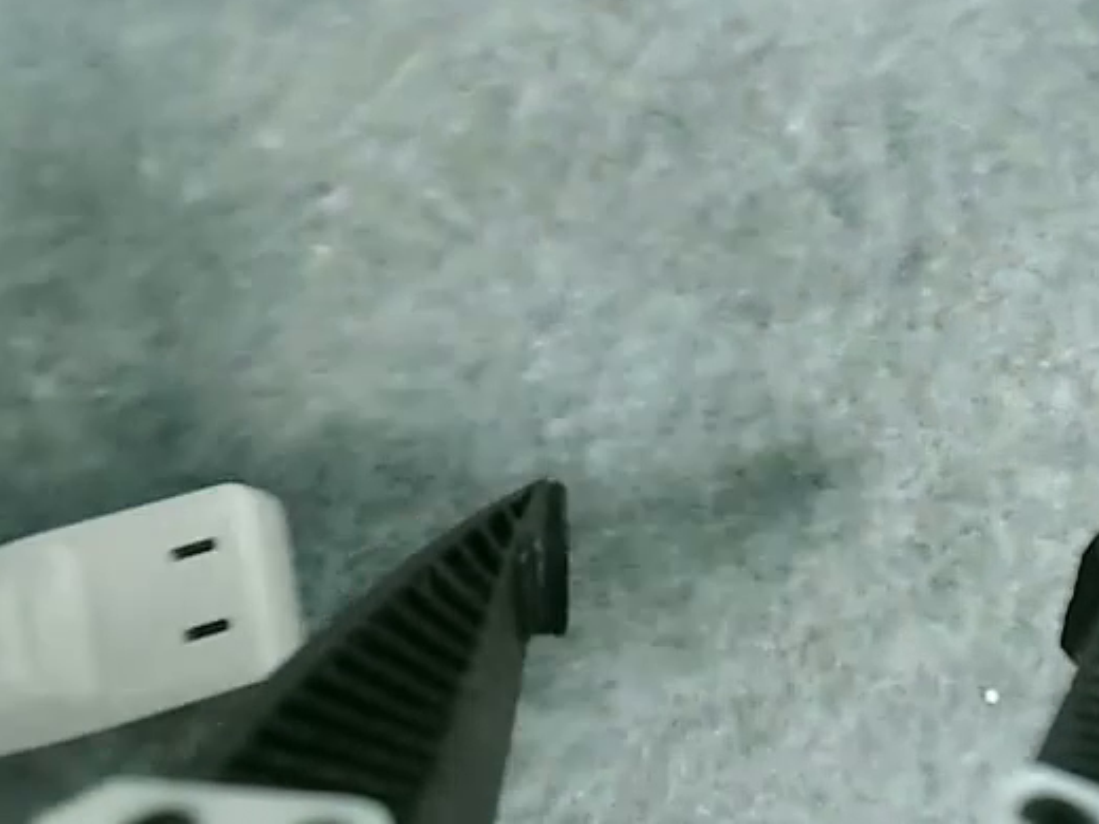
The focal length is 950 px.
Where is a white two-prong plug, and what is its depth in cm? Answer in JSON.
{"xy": [132, 613], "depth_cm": 13.5}
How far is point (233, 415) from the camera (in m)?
0.161
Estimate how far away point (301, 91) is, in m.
0.173
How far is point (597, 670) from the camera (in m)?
0.151
